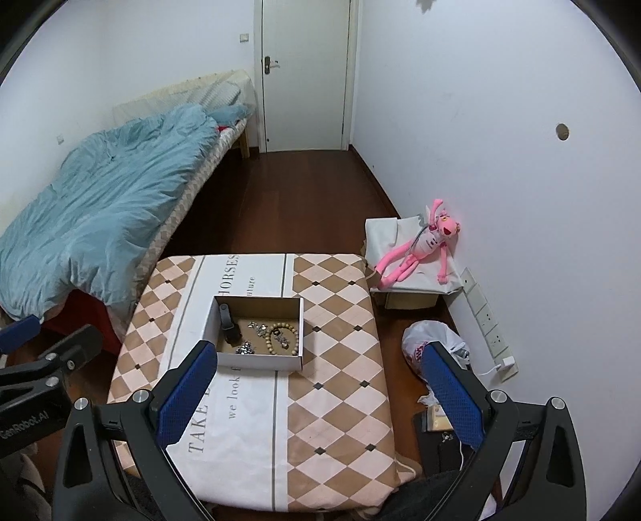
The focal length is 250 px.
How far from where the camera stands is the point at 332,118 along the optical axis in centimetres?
213.9

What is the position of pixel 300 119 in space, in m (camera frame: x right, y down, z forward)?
(-0.181, -1.527, 2.124)

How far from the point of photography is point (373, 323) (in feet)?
1.66

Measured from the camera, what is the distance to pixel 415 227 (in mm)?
1098

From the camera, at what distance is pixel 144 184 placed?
0.70 metres

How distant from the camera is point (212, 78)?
1.57m

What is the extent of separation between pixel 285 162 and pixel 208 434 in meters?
2.27

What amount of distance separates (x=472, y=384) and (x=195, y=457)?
448mm

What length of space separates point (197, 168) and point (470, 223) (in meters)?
1.19

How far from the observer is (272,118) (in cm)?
208.3

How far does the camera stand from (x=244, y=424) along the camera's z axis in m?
0.35

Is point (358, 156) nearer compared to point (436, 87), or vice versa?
point (436, 87)

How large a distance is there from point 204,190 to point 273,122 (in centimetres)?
101.6

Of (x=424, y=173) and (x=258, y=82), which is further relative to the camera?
(x=258, y=82)

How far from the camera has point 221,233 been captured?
4.607 feet

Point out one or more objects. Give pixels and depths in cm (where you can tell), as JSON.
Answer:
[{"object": "plastic bag", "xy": [434, 330], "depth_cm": 84.0}, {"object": "shallow cardboard box", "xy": [257, 360], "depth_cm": 39.3}, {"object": "power strip", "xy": [487, 321], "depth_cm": 70.3}, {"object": "checked cloth", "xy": [341, 361], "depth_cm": 44.8}, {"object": "wooden bead bracelet", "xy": [283, 339]}, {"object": "pink plush toy", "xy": [421, 249], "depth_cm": 95.0}]

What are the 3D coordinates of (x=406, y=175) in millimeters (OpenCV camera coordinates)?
(501, -552, 1269)

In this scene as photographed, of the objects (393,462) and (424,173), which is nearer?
(393,462)
